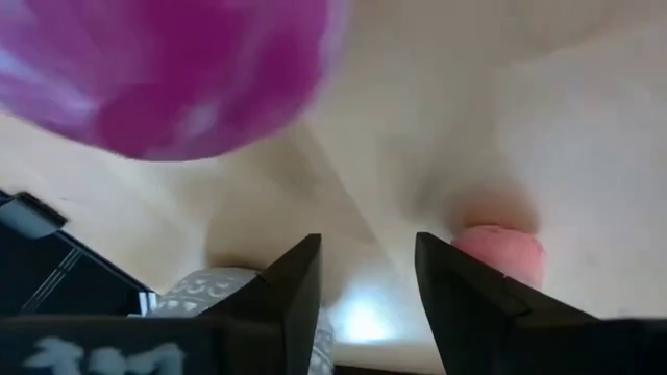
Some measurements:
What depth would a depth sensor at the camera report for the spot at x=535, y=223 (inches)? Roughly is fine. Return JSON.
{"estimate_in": 4}
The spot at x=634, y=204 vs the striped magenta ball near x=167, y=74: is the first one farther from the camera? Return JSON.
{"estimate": true}
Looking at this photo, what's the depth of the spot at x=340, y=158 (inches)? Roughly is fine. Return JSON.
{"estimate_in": 4}
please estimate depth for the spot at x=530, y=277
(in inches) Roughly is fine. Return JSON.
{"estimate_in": 4}
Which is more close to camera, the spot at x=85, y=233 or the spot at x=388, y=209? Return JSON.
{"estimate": "spot at x=388, y=209"}
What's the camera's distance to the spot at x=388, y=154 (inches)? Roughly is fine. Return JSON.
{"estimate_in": 4}
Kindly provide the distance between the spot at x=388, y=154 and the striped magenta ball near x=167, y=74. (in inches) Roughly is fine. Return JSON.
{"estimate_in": 3}
